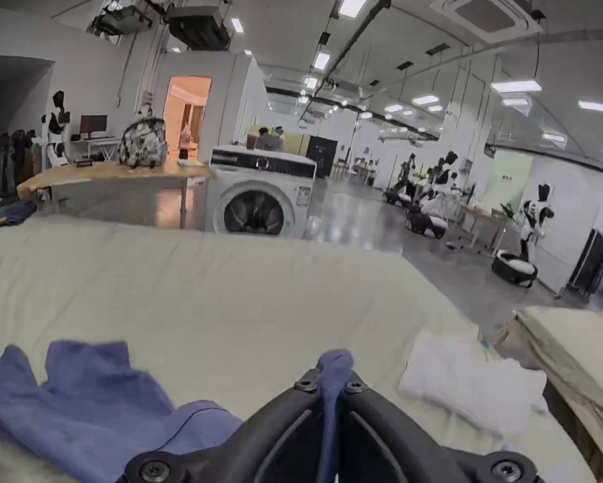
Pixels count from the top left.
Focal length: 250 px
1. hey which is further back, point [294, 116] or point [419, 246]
point [294, 116]
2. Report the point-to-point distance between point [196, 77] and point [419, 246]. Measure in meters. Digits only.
6.27
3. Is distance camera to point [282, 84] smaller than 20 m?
yes
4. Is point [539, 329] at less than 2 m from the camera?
yes
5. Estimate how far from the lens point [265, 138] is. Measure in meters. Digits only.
5.59
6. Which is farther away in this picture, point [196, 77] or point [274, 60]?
point [274, 60]
